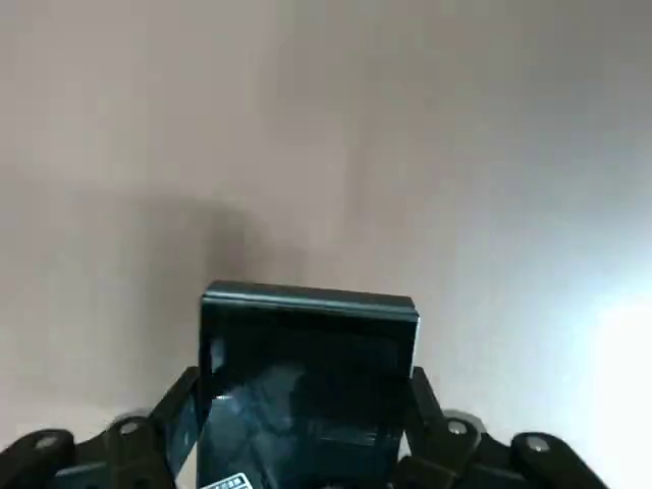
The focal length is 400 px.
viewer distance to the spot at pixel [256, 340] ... 5 inches
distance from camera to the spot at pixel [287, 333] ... 5 inches
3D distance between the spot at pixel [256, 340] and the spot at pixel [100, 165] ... 5 inches
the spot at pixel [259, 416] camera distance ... 5 inches
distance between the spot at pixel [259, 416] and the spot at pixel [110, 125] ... 6 inches
